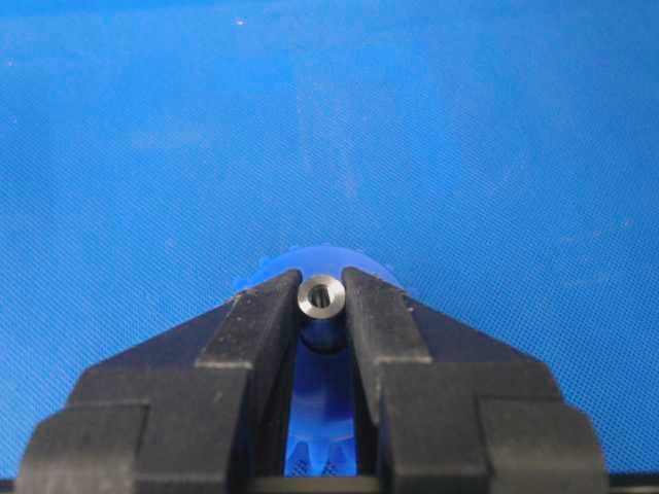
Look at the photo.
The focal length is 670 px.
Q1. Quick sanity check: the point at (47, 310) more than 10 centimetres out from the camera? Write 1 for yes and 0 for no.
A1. 1

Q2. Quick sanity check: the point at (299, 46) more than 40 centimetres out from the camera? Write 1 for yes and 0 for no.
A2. 0

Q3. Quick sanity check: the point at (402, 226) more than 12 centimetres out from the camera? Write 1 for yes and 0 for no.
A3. 1

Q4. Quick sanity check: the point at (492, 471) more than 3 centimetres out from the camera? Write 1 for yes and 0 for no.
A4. 1

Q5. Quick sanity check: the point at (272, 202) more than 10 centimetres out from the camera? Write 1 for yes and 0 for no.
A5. 1

